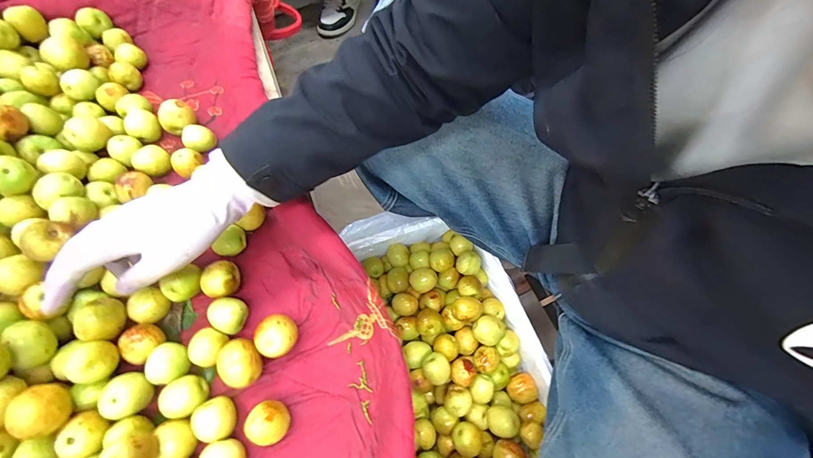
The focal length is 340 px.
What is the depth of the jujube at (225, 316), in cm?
35.3
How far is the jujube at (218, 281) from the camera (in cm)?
36.3
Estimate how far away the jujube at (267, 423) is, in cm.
31.2
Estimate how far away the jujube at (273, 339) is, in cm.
34.0
